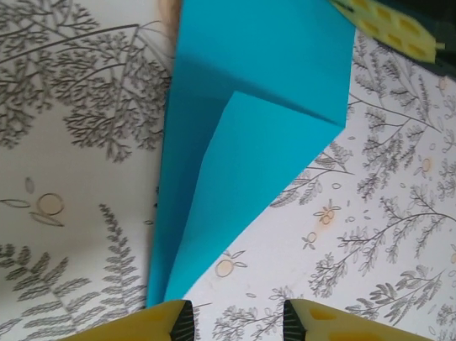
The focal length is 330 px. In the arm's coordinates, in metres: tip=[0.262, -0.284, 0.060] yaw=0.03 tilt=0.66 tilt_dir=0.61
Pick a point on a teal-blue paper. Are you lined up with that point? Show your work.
Teal-blue paper: pixel (275, 46)
Where the gripper would land if lowered straight down: (177, 269)
Gap right in the picture ≈ 0.048 m
Gap up in the picture ≈ 0.094 m
Picture right, in the arm's axes = (cos(yaw), sin(yaw)) = (cos(0.03), sin(0.03)) = (1.000, 0.030)
Picture up, in the arm's axes = (-sin(yaw), cos(yaw)) = (-0.030, 1.000)
Move = gap right · picture right + gap up · picture up = 0.048 · (1.000, 0.030) + 0.094 · (-0.030, 1.000) = (0.045, 0.095) m
Goal = tip + move = (0.262, -0.284) + (0.045, 0.095) = (0.307, -0.189) m
Length of the move = √(0.045² + 0.095²) = 0.105 m
Lined up (within 0.02 m)? 0.105 ≥ 0.02, so no
